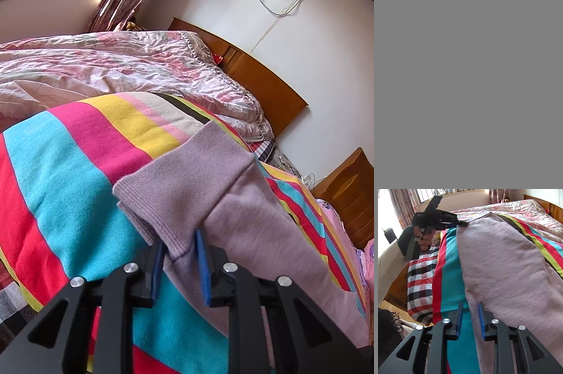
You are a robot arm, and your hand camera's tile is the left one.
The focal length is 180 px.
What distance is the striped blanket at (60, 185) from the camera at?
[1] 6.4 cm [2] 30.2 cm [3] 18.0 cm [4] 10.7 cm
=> [4] 10.7 cm
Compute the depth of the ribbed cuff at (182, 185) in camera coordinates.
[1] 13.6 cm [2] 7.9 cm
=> [1] 13.6 cm
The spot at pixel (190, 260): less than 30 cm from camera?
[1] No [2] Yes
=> [2] Yes
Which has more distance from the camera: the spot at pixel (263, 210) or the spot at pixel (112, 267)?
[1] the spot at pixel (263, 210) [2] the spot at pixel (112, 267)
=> [1] the spot at pixel (263, 210)
